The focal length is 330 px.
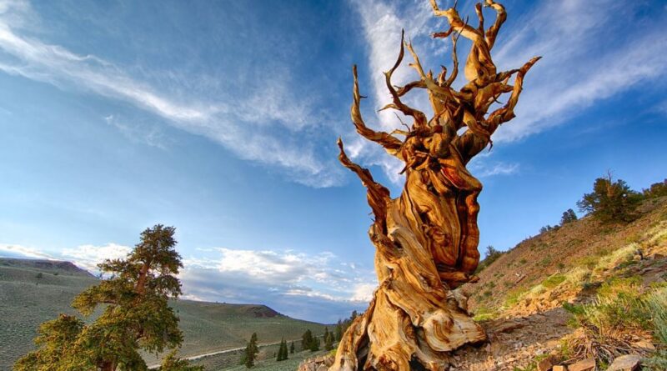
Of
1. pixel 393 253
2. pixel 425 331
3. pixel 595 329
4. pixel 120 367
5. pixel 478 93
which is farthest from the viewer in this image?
pixel 120 367

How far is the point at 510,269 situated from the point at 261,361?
116 feet

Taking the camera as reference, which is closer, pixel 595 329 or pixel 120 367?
pixel 595 329

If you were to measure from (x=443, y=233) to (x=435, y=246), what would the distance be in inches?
11.7

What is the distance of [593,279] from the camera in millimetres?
7324

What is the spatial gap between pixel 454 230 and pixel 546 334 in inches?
88.3

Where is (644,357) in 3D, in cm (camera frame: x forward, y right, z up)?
(283, 270, -149)

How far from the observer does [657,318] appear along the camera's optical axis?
3064mm

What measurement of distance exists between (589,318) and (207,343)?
70.6 metres

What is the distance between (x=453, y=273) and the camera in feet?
20.5

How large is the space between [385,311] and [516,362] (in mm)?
2055

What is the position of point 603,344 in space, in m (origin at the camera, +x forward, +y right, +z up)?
(3.28, 2.71, -1.60)

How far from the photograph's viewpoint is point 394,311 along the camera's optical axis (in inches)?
213

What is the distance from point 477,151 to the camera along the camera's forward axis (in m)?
7.12

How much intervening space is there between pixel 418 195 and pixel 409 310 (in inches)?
93.9

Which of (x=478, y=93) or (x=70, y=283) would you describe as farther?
(x=70, y=283)

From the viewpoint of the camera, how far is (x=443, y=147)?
21.6 ft

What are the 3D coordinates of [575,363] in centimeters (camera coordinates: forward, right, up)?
(323, 240, -177)

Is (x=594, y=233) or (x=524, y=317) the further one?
(x=594, y=233)

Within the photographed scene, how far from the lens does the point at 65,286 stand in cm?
7231

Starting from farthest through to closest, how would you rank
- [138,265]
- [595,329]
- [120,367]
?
[138,265] → [120,367] → [595,329]

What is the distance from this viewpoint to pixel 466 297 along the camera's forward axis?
5.50m

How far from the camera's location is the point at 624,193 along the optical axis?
2070 centimetres
